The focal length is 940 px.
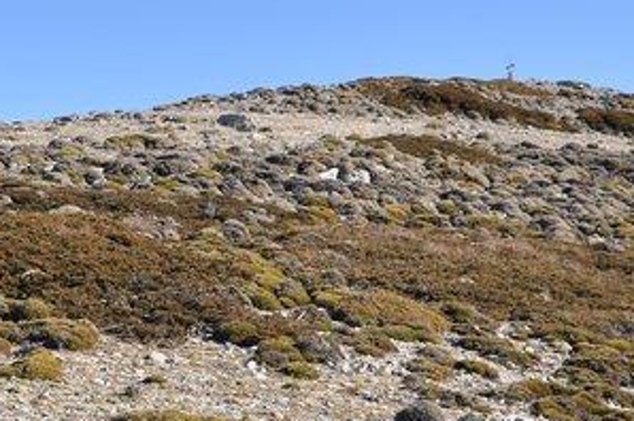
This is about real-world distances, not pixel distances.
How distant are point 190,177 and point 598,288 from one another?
22.6 metres

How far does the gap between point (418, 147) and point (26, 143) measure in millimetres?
27505

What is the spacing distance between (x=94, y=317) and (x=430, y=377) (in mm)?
9572

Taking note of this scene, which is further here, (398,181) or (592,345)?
(398,181)

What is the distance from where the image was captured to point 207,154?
5906 centimetres

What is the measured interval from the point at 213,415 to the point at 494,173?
1946 inches

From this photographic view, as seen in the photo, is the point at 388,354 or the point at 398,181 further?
the point at 398,181

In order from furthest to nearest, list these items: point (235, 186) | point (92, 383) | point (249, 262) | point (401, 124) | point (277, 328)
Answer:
point (401, 124) → point (235, 186) → point (249, 262) → point (277, 328) → point (92, 383)

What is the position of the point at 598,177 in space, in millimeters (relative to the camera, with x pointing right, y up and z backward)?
(19312, 2163, -69439)

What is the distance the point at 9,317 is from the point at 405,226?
2752 cm

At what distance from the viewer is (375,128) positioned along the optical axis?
76.2 meters

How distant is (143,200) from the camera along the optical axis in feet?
143

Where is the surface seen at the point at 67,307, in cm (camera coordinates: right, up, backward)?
(-736, -284, -2700)

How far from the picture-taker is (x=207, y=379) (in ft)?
75.0

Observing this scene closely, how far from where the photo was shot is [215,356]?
82.1 feet

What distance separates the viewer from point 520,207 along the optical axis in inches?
2286

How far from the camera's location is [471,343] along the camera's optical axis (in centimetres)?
2976

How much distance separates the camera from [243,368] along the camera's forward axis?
2407 centimetres

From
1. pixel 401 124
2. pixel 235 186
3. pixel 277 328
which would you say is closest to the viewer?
pixel 277 328

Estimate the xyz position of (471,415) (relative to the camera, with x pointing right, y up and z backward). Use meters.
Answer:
(3.60, -4.87, -22.73)

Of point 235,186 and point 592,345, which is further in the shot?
point 235,186

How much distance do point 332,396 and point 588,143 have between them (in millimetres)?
63847

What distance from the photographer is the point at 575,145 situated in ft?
258
